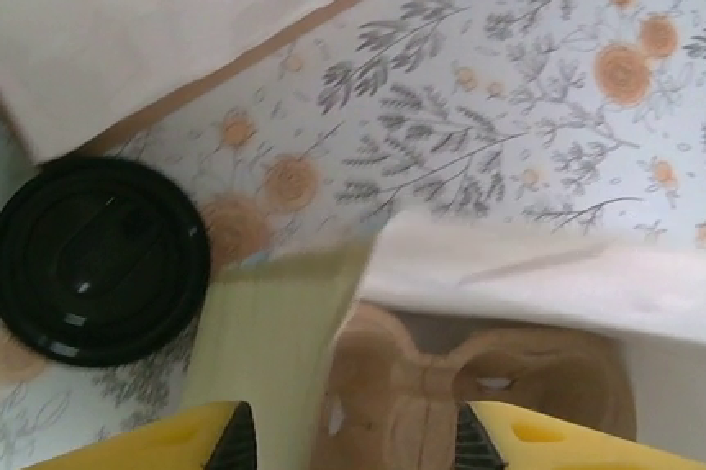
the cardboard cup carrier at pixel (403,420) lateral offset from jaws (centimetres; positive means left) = -2.4
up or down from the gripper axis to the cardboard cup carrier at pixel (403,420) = down
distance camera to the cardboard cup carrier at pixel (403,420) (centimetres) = 29.4
